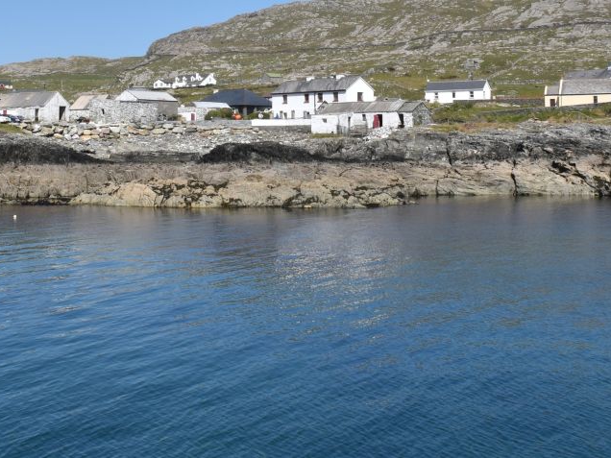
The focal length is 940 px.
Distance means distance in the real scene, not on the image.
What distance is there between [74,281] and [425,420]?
69.0 feet

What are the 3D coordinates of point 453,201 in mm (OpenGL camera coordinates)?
(11953, 2264, -77584)

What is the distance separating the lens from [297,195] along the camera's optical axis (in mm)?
74156

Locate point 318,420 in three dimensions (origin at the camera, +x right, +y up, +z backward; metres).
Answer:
(0.28, -4.35, -21.42)

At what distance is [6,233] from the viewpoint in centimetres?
5580

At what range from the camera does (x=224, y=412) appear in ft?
71.1

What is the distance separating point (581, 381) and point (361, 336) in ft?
23.1

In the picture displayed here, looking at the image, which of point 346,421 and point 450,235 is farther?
point 450,235

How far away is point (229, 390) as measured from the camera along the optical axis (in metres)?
23.4

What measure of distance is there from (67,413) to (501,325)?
15.5 m

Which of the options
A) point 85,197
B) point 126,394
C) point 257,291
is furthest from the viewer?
point 85,197

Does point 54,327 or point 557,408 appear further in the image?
point 54,327

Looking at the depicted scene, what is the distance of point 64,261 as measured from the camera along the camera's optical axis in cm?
4427

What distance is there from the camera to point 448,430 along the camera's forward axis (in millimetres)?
20898

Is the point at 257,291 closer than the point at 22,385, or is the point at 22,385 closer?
the point at 22,385

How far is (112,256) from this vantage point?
45728 millimetres

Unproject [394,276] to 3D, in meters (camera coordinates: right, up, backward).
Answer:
(3.75, -2.01, -40.52)

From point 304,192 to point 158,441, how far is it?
55.3m

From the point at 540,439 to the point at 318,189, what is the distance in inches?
2164

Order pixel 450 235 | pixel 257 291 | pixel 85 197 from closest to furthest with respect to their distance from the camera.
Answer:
pixel 257 291, pixel 450 235, pixel 85 197

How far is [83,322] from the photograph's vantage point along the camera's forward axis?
30508mm

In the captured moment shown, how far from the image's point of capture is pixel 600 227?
192ft

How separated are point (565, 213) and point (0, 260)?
3976 centimetres
